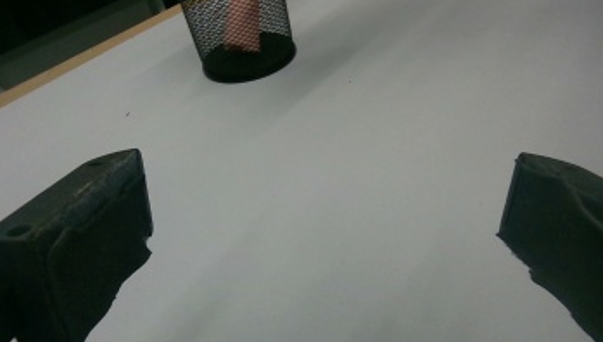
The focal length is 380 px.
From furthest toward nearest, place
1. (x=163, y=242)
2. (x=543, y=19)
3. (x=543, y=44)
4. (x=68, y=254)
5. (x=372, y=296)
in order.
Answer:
(x=543, y=19) → (x=543, y=44) → (x=163, y=242) → (x=372, y=296) → (x=68, y=254)

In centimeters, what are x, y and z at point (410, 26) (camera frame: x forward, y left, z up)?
(33.1, -9.5, 12.7)

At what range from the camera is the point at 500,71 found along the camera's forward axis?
257mm

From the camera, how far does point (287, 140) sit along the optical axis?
0.237 m

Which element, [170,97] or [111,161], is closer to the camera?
[111,161]

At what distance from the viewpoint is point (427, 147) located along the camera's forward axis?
0.695 feet

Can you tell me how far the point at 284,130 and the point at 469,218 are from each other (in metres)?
0.125

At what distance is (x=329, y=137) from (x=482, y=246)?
0.358ft

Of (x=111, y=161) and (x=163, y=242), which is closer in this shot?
(x=111, y=161)

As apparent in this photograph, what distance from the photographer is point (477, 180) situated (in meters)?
0.188

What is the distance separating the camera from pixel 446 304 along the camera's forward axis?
0.143m

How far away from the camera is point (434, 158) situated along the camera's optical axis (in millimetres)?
205

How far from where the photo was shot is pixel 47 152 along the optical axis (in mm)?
276

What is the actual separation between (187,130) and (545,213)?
235 mm

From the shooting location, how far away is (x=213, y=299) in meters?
0.161

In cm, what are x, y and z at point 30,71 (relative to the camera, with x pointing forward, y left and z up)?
(147.7, 108.3, 39.7)

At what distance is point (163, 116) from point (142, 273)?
0.145 metres

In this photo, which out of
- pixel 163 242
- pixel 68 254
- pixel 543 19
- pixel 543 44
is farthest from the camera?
pixel 543 19

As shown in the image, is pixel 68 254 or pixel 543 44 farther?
pixel 543 44

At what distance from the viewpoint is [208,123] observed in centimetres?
26.9

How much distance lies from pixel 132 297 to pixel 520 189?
0.163 meters

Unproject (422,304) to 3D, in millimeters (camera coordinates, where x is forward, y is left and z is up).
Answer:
(145, -47, -52)

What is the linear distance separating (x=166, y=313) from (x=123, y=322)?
2.0 centimetres
